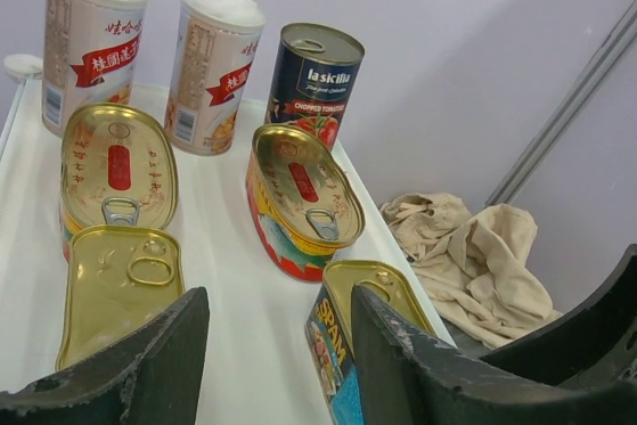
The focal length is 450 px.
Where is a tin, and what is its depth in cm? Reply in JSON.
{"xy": [319, 57], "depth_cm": 35.9}
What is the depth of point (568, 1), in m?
0.673
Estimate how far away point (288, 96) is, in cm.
38.5
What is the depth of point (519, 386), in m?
0.068
